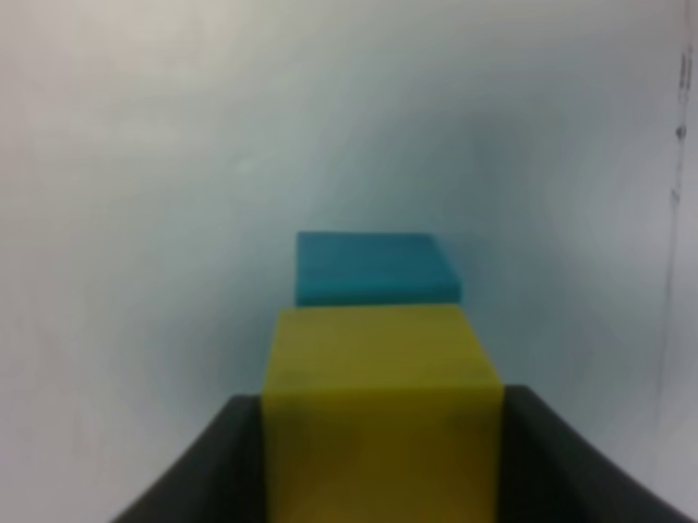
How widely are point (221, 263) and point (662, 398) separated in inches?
5.68

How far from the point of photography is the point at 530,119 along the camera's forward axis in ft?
0.584

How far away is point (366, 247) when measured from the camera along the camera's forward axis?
17.7 cm

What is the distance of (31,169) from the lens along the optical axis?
166 mm

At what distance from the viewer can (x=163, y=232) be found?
175 millimetres

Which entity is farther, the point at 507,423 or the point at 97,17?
the point at 97,17

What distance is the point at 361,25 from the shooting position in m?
0.165

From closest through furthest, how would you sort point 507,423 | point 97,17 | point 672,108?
point 507,423 < point 97,17 < point 672,108

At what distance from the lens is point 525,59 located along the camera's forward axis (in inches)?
6.80

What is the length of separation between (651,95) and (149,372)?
0.519 ft

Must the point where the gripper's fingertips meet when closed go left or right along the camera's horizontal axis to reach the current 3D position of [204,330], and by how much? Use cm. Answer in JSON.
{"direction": "left", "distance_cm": 4.5}

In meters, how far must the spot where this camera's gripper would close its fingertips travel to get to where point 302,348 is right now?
0.021

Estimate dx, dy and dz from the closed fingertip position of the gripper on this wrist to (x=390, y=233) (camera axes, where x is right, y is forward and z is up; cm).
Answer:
(0.8, 6.3, 4.0)

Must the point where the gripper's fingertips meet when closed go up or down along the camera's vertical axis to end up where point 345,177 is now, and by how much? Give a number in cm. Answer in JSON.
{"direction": "up", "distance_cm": 5.5}

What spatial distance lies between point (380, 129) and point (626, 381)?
0.112 metres

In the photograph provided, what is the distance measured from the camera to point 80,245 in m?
0.174

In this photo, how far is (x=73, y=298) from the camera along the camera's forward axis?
17.8 centimetres

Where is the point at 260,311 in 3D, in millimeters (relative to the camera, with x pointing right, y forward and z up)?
(-24, 185, -13)

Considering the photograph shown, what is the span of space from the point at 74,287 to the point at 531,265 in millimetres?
127

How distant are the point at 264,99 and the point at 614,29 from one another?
9.3 cm

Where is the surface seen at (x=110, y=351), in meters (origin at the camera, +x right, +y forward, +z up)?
(-0.065, 0.184, -0.024)

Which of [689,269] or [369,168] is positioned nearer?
[369,168]

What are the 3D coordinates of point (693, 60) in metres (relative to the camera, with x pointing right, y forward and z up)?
(0.093, 0.178, 0.055)

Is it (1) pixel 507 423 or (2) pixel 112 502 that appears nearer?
(1) pixel 507 423

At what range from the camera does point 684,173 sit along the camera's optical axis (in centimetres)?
18.8

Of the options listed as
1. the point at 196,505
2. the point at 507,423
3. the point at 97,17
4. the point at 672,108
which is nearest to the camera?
the point at 196,505

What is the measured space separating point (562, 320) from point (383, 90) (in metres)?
0.087
